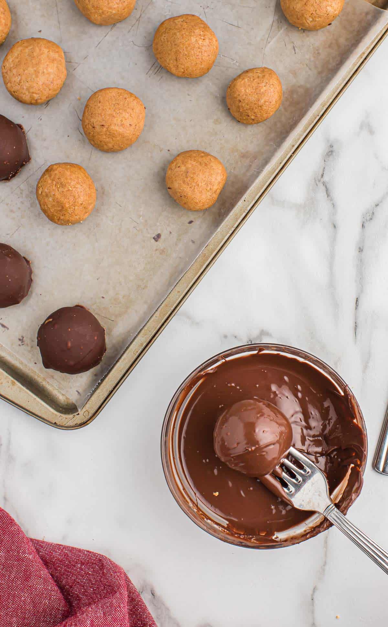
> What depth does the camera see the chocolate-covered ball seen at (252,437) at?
It's roughly 15 inches from the lens.
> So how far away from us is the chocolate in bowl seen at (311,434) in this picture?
It's roughly 16 inches from the lens.
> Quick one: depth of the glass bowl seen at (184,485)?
It's about 16 inches away.
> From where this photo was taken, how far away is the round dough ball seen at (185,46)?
Looks like 16 inches.
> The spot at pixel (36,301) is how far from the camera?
Somewhere near 17 inches.
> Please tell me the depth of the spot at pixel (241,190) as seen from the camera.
17 inches, roughly.
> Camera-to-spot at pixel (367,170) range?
17 inches.
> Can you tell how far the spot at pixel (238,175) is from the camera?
Estimated at 17 inches.
